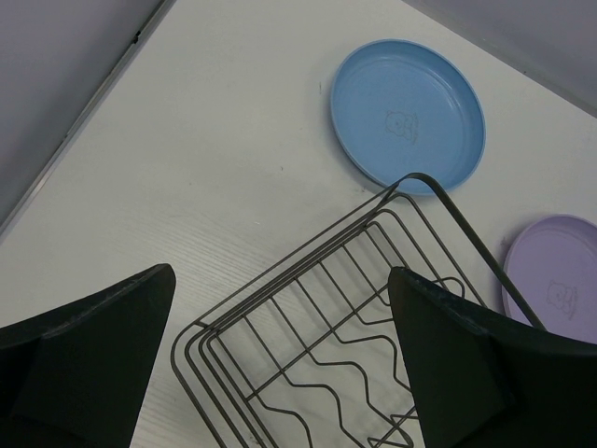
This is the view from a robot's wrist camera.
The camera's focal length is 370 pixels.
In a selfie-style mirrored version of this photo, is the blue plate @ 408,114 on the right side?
no

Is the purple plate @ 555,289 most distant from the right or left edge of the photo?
left

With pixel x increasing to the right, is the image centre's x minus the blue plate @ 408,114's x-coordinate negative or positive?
negative

